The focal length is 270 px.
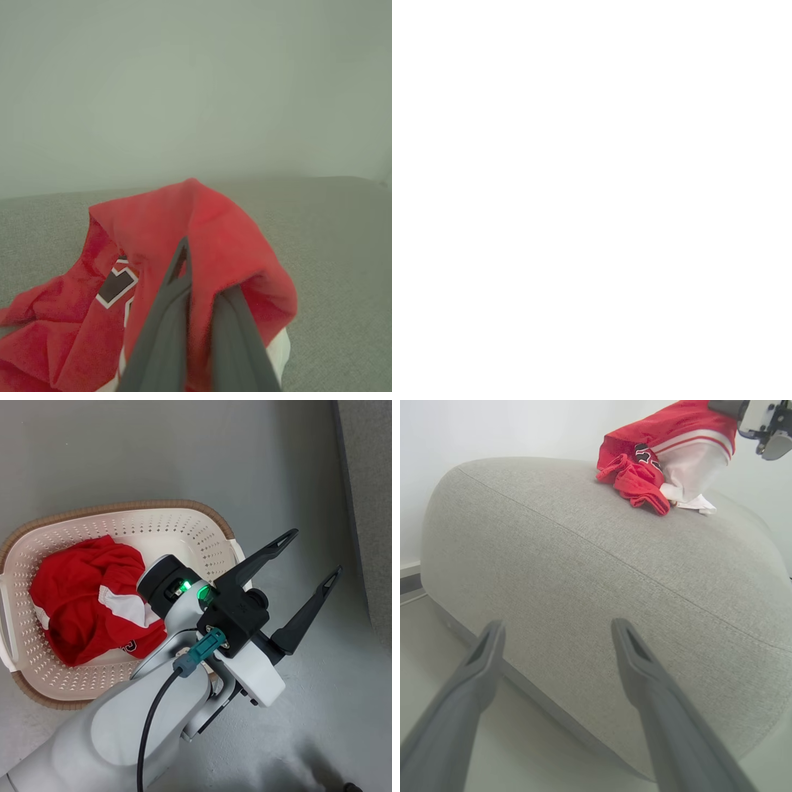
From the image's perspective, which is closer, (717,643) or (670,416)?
(717,643)

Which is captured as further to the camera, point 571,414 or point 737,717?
point 571,414

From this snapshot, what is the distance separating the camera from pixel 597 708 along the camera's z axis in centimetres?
32.8

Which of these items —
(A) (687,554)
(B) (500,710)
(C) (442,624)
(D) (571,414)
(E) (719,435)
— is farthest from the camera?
(D) (571,414)

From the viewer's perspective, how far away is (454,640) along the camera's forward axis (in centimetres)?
53.4

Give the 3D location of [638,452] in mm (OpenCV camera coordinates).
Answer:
(64, -215, 417)

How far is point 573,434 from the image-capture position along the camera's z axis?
2.639 ft

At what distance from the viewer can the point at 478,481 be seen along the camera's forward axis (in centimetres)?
35.8

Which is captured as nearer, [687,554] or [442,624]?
[687,554]

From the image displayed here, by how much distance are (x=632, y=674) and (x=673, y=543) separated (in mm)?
272

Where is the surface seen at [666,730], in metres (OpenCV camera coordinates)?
(0.018, 0.034, 0.068)

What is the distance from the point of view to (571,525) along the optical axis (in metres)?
0.32

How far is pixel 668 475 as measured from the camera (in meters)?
0.42

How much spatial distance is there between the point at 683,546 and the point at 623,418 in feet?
2.79

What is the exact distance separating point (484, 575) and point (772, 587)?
1.172 feet

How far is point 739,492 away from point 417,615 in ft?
4.28

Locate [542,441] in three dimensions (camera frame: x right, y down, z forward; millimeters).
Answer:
(-143, -418, 719)

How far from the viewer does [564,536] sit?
1.030ft

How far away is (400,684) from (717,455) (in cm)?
61.3

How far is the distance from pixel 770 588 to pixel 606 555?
191 millimetres

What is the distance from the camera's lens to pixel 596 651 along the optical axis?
1.008 ft

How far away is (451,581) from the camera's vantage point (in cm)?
38.8

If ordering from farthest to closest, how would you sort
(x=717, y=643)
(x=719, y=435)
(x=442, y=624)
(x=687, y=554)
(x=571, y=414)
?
(x=571, y=414)
(x=442, y=624)
(x=719, y=435)
(x=687, y=554)
(x=717, y=643)
